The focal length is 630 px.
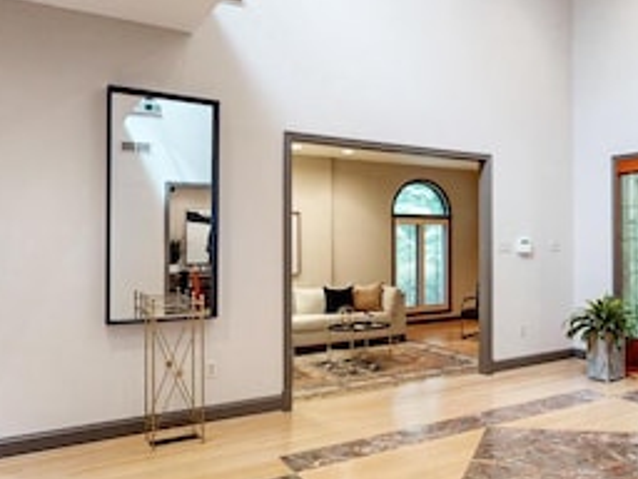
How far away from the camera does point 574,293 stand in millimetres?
6549

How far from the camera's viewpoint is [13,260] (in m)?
4.42

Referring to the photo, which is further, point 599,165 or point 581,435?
point 599,165

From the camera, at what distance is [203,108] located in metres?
4.83

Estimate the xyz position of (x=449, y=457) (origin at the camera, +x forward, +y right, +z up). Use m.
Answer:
(3.85, 0.84, -1.36)

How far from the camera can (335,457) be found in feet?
13.1

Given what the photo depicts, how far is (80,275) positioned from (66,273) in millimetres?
85

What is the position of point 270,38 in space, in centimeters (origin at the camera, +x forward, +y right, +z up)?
(512, -32, 157)

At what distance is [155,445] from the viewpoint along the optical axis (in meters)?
4.45

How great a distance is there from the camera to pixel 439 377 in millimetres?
6143

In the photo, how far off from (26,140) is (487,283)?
3959 mm

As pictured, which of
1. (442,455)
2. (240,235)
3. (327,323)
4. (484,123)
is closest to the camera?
(442,455)

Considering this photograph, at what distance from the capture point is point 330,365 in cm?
710

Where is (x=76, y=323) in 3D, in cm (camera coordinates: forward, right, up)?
(454, -148, -54)

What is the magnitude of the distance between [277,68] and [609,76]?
348 cm

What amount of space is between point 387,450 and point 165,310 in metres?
1.80

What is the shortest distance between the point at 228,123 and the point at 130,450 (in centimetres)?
234

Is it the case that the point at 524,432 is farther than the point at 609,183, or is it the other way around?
the point at 609,183

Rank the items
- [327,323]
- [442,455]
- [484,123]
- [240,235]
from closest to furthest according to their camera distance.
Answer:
[442,455] → [240,235] → [484,123] → [327,323]

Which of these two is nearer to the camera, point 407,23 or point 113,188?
point 113,188

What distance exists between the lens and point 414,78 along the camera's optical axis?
5.76m

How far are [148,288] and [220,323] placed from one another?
0.59m

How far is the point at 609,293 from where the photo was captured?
20.1 ft
